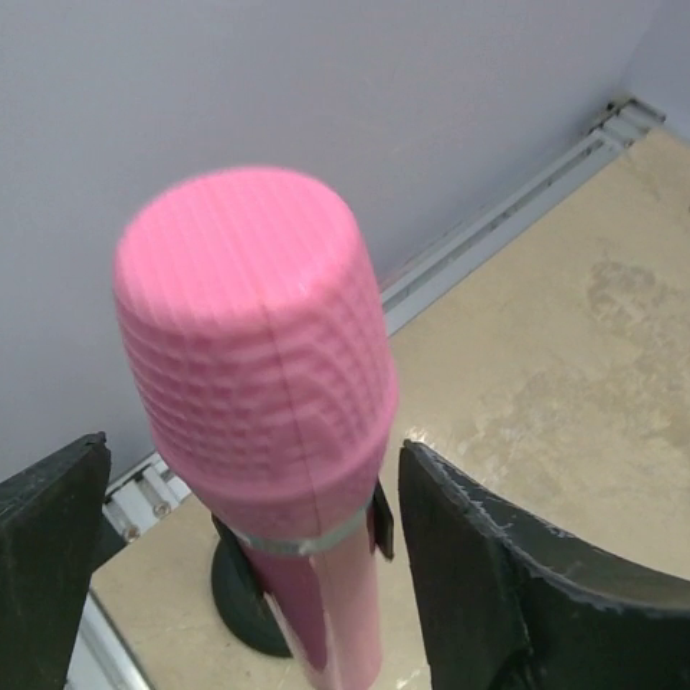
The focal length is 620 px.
To center on the short round-based black stand seen at (246, 617), the arm must translate left.
The gripper's remaining advance to be level with the short round-based black stand seen at (246, 617) is 65 mm.
